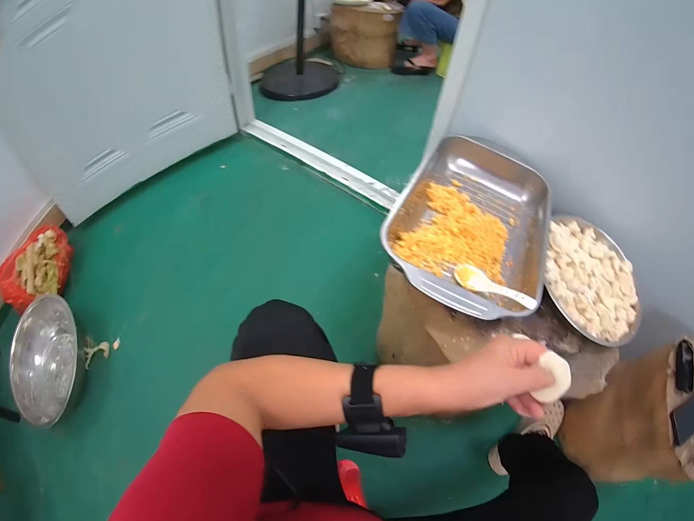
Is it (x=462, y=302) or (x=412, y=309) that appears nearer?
(x=462, y=302)

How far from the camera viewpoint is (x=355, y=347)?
81.6 centimetres

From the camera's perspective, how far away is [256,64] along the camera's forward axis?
151.0 centimetres

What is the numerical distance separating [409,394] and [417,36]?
78.81 inches

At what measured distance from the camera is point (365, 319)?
0.851m

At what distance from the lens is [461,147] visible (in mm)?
591

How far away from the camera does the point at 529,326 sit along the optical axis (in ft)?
1.416

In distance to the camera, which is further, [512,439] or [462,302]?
[512,439]

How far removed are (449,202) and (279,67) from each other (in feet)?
4.994

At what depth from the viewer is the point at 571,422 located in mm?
615

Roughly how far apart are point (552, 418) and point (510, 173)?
643 millimetres

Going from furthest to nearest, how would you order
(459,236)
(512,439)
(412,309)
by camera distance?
(512,439) → (459,236) → (412,309)

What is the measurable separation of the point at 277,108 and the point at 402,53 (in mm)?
1202

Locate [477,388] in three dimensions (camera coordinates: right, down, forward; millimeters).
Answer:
(111, 111, 242)

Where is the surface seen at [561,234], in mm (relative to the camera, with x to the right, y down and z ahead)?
(386, -50, 481)

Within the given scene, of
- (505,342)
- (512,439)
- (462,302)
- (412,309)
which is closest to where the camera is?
(505,342)

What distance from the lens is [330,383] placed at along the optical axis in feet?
0.887

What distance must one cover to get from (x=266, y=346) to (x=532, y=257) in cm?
42.4

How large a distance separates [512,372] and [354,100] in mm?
1573

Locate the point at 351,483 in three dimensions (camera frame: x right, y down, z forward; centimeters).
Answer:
(-0.2, 47.5, 56.0)

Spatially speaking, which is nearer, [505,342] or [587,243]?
[505,342]

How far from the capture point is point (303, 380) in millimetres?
272

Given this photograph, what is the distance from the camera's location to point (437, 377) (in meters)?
0.248
